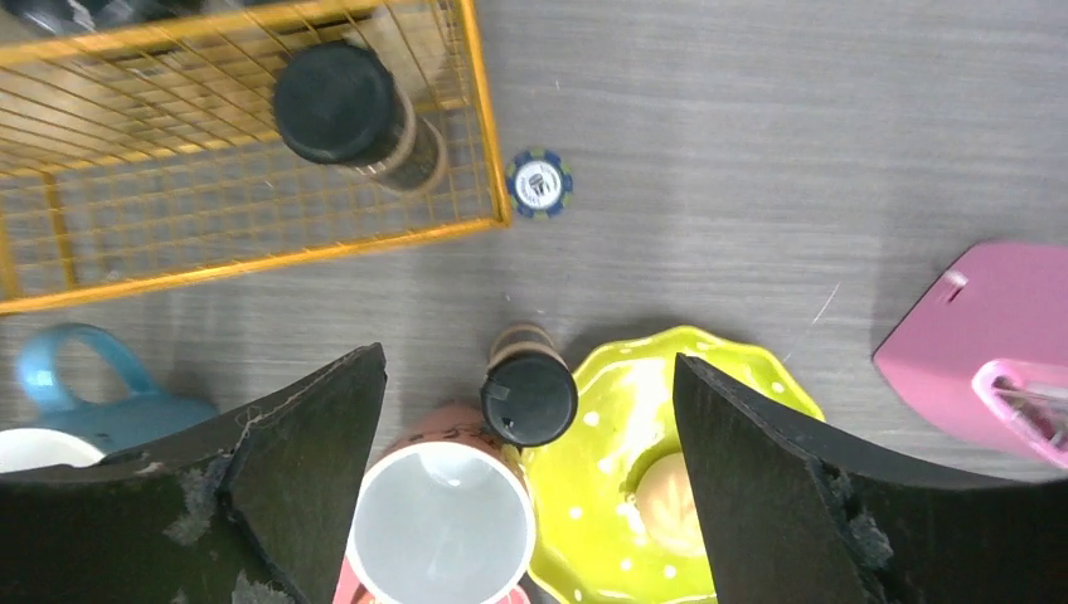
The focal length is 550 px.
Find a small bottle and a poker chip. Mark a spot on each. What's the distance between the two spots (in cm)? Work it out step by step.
Small bottle: at (528, 389), depth ≈ 22.8 cm
Poker chip: at (539, 173), depth ≈ 31.9 cm
Offset across the image ≈ 11.3 cm
Depth offset = 31.9 - 22.8 = 9.1 cm
Straight-line distance = √(offset across the image² + depth offset²) = √(11.3² + 9.1²) = 14.5 cm
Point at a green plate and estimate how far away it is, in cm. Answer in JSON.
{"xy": [598, 563], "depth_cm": 33.9}
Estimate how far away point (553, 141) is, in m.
0.321
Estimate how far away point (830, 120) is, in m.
0.328
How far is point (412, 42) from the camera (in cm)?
20.2
